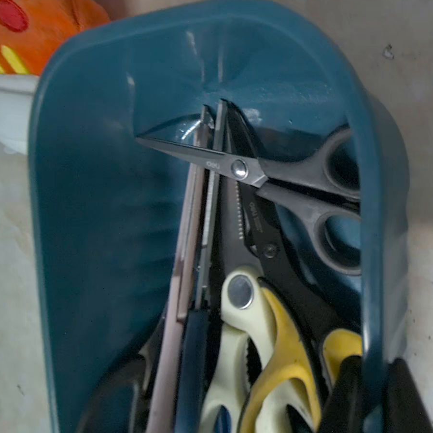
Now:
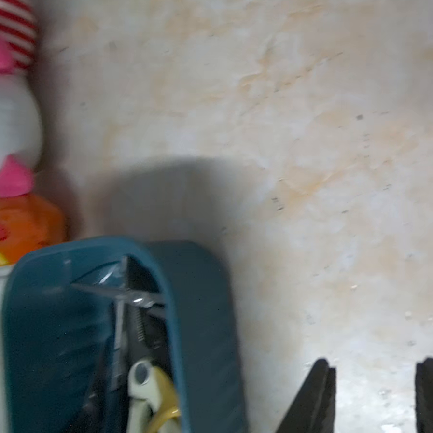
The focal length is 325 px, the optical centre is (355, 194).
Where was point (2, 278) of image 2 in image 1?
[25, 95]
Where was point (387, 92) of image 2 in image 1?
out of view
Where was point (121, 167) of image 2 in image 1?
out of view
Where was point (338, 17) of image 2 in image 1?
out of view
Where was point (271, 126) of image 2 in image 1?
out of view
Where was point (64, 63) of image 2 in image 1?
out of view
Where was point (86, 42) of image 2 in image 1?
out of view
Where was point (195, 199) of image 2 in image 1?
out of view
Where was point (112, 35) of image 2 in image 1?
out of view
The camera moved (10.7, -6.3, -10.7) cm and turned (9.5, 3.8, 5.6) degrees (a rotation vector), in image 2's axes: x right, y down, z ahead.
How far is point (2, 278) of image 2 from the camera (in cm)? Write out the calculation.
In image 1: (25, 95)
Lens distortion: small, but non-square pixels can throw off triangulation
Depth ≈ 25.2 cm
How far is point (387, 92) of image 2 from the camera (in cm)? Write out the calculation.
In image 1: out of view, so can't triangulate
Depth ≈ 22.7 cm
